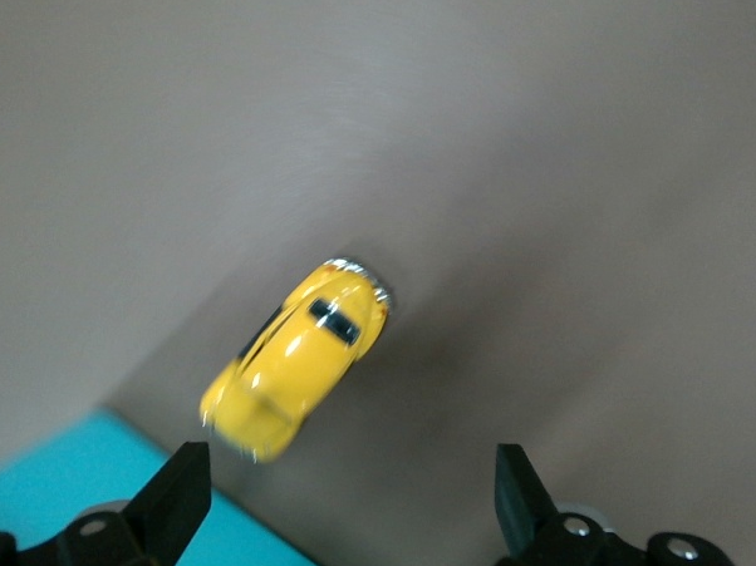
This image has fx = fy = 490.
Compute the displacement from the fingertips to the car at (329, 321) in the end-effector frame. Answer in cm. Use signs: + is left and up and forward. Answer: 1.3, 3.8, 4.2
